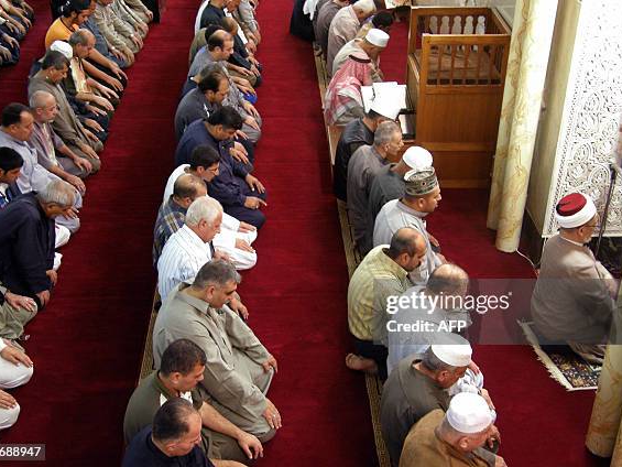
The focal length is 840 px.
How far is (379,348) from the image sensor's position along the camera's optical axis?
4659 millimetres

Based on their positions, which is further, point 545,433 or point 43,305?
point 43,305

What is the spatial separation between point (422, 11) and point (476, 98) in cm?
103

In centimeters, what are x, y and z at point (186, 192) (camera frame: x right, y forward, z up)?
(-72, 490, 24)

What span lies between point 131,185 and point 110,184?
17cm

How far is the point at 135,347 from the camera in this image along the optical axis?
501 centimetres

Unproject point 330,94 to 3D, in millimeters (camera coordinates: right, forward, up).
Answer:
(162, 6910, 1141)

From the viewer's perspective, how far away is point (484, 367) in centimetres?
484

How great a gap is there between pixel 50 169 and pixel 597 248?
3909 mm

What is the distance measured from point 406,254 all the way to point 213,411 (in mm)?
1265

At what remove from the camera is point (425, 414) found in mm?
3669

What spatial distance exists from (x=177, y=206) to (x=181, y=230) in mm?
365

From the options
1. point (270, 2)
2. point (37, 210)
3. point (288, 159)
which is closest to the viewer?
point (37, 210)

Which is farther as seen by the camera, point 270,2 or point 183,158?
point 270,2

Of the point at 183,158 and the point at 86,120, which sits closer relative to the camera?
the point at 183,158

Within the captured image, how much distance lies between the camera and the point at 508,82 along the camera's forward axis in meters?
5.51

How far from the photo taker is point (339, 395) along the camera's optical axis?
4625mm

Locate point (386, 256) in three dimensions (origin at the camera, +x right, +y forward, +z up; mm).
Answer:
(404, 4487, -120)

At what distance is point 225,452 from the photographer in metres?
4.02

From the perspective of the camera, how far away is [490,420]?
11.0 ft

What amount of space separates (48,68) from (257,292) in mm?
2468

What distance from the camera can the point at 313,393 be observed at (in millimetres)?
4637

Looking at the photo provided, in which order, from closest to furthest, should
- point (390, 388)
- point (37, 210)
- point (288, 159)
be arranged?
point (390, 388) < point (37, 210) < point (288, 159)
